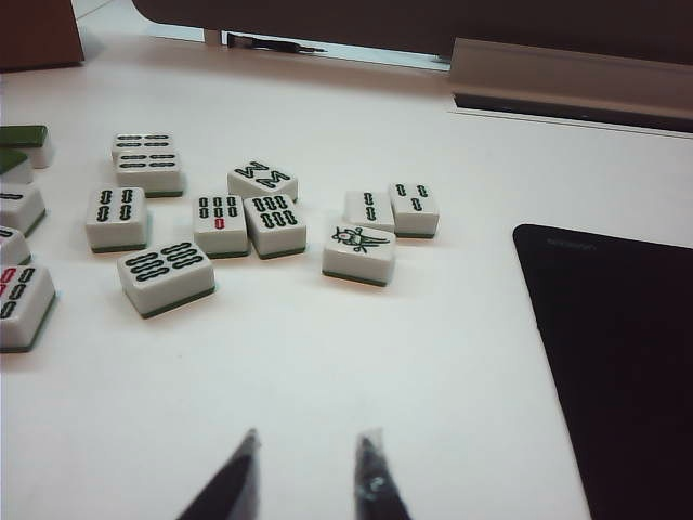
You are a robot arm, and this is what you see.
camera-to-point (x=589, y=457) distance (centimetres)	23.2
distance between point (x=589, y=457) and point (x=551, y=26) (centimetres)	58.7
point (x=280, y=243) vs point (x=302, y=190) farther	point (x=302, y=190)
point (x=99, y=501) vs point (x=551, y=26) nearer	point (x=99, y=501)
